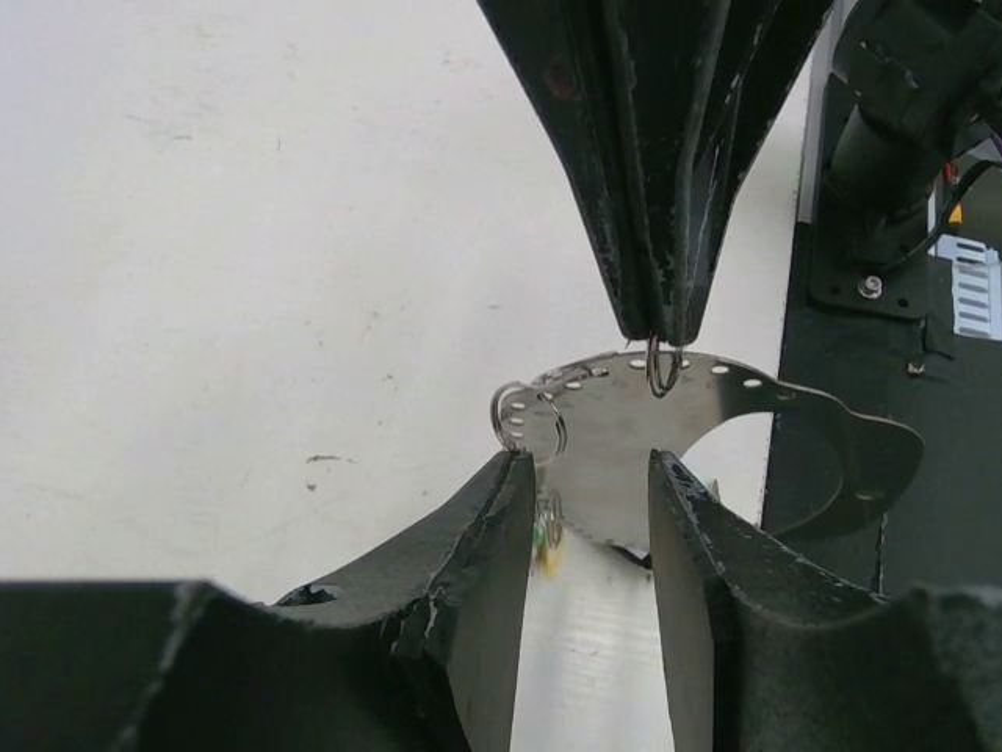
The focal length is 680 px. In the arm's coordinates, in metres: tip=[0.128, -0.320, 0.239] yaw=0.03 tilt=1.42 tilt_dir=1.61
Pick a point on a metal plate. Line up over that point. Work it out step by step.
Metal plate: pixel (584, 415)
Spot straight below the gripper: (619, 640)
Offset right in the picture ≈ -0.002 m
Offset up in the picture ≈ 0.018 m
Picture right, in the arm's axes = (cos(yaw), sin(yaw)) = (cos(0.03), sin(0.03)) = (1.000, 0.030)
Picture up, in the arm's axes = (-sin(yaw), cos(yaw)) = (-0.030, 1.000)
Move = offset right × picture right + offset up × picture up = -0.002 × (1.000, 0.030) + 0.018 × (-0.030, 1.000) = (-0.003, 0.018) m
Target = tip + move = (0.128, -0.320) + (-0.003, 0.018) = (0.125, -0.302) m
Length of the move = √((-0.003)² + 0.018²) = 0.018 m
Lined up before the move (within 0.02 m)? 0.018 < 0.02, so yes
